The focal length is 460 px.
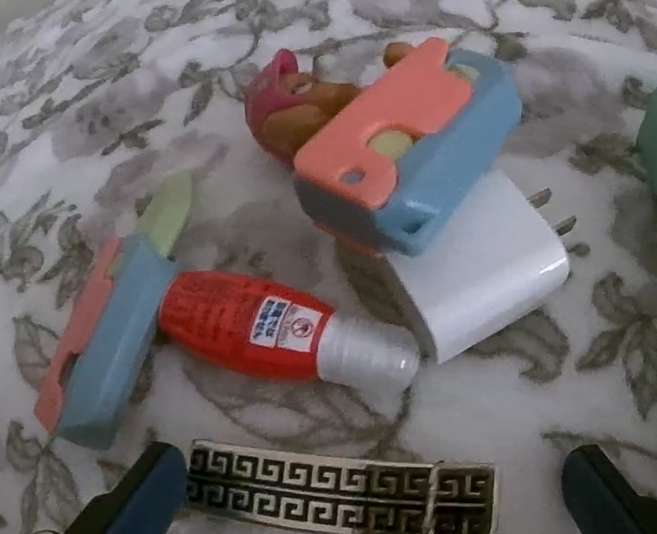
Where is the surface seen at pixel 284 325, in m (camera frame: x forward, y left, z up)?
(0.119, 0.012, -0.015)

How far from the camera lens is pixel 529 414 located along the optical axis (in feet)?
0.361

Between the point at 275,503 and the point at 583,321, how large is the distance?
0.103m

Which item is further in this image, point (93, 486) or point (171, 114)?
point (171, 114)

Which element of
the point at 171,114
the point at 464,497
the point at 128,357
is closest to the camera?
the point at 464,497

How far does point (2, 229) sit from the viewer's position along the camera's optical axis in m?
0.206

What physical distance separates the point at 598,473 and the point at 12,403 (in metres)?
0.206

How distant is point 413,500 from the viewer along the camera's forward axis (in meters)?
0.104

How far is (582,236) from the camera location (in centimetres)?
13.1

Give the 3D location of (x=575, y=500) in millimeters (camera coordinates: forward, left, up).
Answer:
(88, -59, -56)

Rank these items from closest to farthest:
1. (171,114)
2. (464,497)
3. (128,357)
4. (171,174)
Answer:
(464,497), (128,357), (171,174), (171,114)

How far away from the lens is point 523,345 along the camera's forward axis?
11.9 centimetres

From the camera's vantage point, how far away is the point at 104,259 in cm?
14.6

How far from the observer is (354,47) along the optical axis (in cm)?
18.9

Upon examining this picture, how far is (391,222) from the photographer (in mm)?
99

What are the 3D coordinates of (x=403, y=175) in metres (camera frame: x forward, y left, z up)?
(0.100, -0.016, 0.021)

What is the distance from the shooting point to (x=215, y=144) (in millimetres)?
187

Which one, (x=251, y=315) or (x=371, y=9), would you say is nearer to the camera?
(x=251, y=315)

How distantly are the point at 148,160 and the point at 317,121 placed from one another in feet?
0.311

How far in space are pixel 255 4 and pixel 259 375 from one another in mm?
232

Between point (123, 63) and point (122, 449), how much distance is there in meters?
0.239

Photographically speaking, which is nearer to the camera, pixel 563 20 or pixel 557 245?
pixel 557 245

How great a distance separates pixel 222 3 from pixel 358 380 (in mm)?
265
